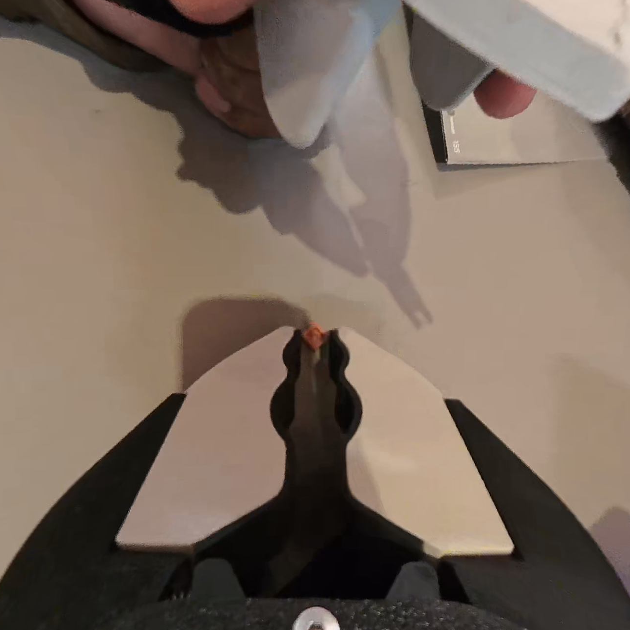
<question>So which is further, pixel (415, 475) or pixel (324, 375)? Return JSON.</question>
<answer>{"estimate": "pixel (324, 375)"}</answer>
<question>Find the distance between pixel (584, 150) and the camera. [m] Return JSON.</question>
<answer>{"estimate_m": 0.187}</answer>
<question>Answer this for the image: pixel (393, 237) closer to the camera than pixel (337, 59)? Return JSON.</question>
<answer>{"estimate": false}</answer>
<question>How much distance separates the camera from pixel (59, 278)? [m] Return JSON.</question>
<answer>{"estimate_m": 0.150}</answer>
